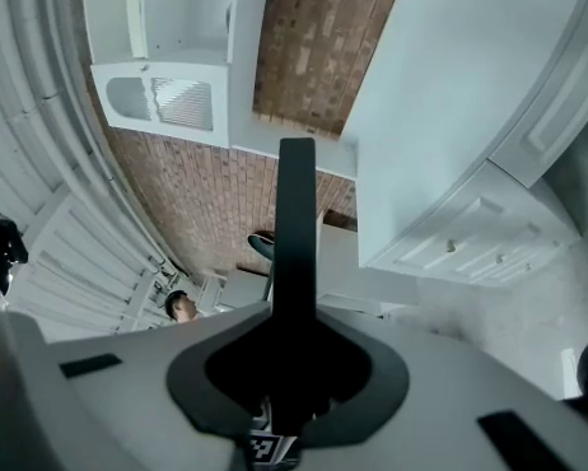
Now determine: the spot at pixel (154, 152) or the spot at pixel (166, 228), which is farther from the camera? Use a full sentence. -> Comparing the spot at pixel (166, 228) and the spot at pixel (154, 152), the more distant object is the spot at pixel (166, 228).
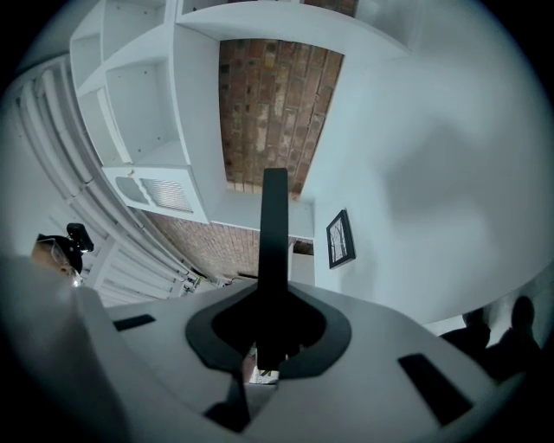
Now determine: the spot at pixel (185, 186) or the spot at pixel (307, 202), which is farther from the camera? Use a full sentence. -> Comparing the spot at pixel (307, 202) and the spot at pixel (185, 186), the more distant object is the spot at pixel (307, 202).
